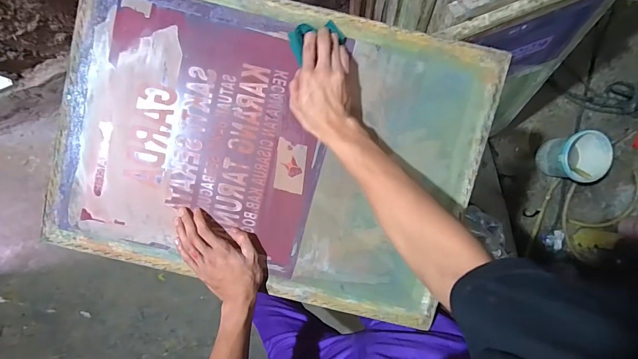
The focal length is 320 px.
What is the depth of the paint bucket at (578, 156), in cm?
126.0
